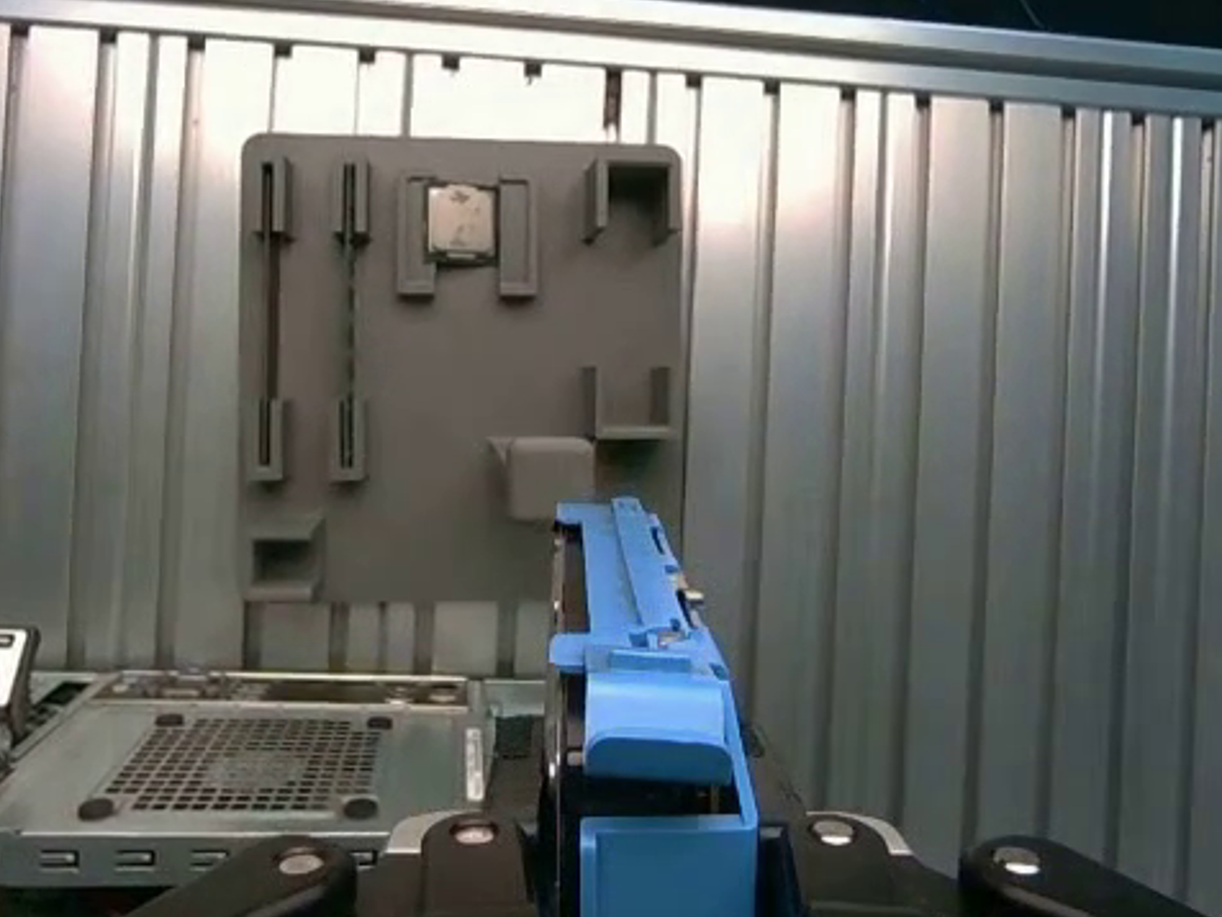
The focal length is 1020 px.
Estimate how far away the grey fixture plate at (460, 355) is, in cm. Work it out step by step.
Physical size ≈ 21.5 cm
Edges: (462, 142), (462, 599)
Size in pixels = 599 − 142 = 457 px
Depth = focal length × physical size / size in pixels = 1020 × 21.5 / 457 = 48.0 cm
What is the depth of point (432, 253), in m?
0.468
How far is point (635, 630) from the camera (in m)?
0.138
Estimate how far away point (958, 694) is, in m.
0.514
